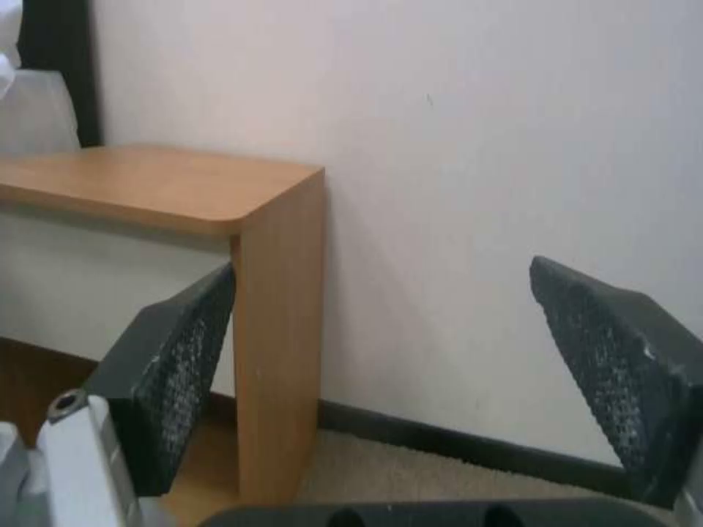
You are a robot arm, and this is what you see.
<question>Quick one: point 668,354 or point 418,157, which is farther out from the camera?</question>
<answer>point 418,157</answer>
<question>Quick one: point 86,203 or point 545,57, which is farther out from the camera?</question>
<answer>point 545,57</answer>
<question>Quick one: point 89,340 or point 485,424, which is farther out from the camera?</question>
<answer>point 485,424</answer>
